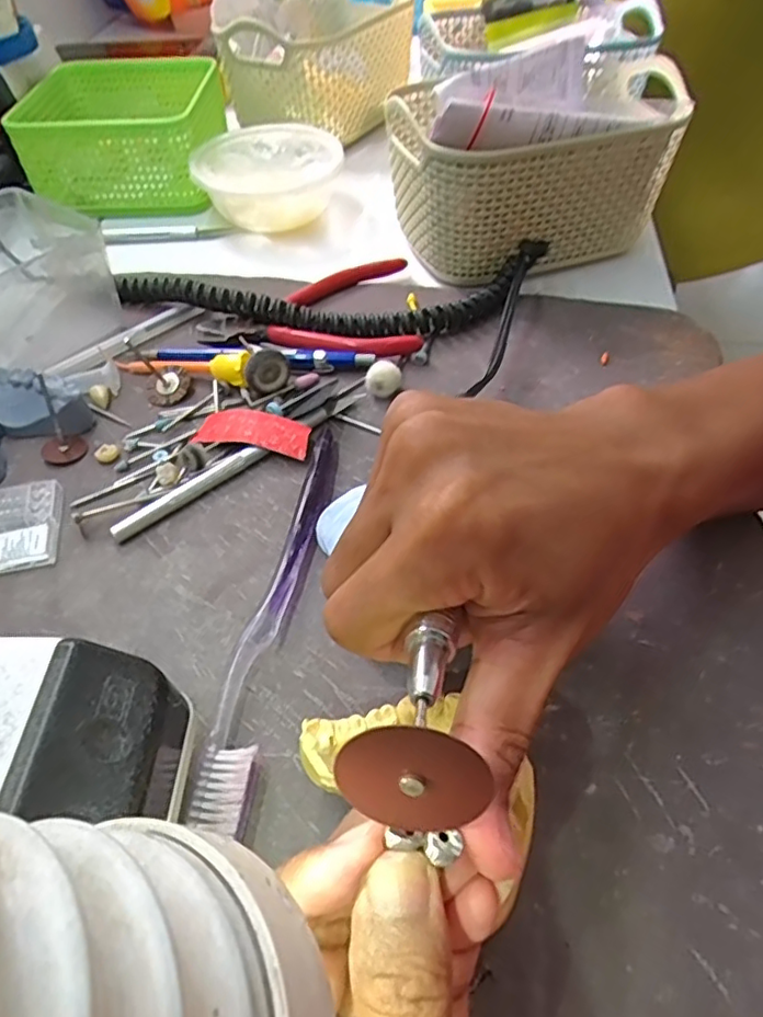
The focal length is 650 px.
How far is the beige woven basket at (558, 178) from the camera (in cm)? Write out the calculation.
Endpoints: (386, 116), (692, 116)
Actual span ≈ 19.7 cm
Span in the image = 692 - 386 = 306 px
Depth = focal length × actual span / span in the image = 650 × 19.7 / 306 = 41.8 cm
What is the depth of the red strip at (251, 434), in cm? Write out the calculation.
Endpoints: (203, 422), (309, 440)
Actual span ≈ 5.2 cm
Span in the image = √((309 - 203)² + (440 - 422)²) = 108 px
Depth = focal length × actual span / span in the image = 650 × 5.2 / 108 = 31.3 cm
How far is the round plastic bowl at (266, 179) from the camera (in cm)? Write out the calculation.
Endpoints: (188, 166), (342, 166)
Actual span ≈ 11.0 cm
Span in the image = 342 - 188 = 154 px
Depth = focal length × actual span / span in the image = 650 × 11.0 / 154 = 46.4 cm
